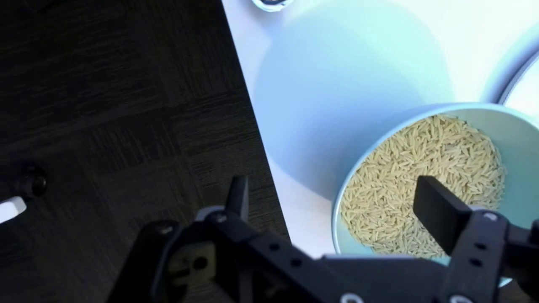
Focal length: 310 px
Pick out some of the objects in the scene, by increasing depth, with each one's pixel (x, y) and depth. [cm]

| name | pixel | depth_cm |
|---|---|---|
| light blue bowl | [516, 136] | 23.0 |
| black caster wheel | [32, 182] | 86.8 |

